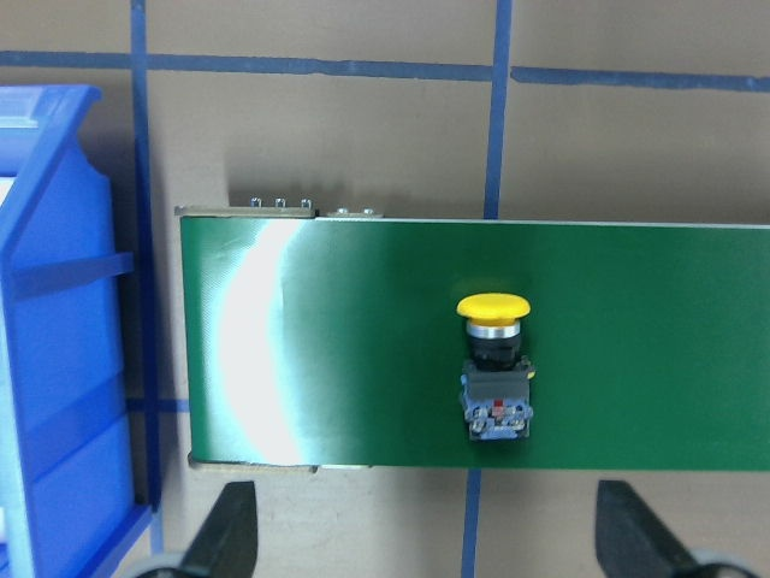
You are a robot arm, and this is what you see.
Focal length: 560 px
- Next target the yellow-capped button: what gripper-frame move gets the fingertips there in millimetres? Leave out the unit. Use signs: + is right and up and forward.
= (44, 29, 158)
